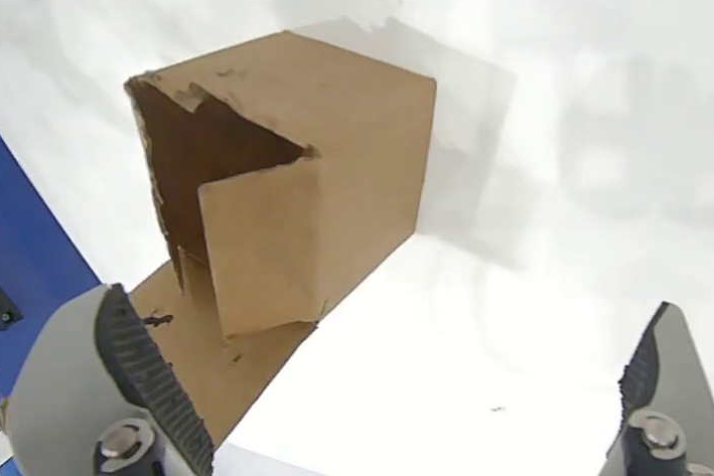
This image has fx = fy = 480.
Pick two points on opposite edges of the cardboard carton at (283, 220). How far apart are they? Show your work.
Physical size ≈ 14.1 cm
Edges: (280, 33), (286, 360)
Apparent size = sqrt((286 - 280)^2 + (360 - 33)^2) = 327 px
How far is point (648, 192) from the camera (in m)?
0.183
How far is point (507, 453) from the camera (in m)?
0.324
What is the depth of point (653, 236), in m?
0.192
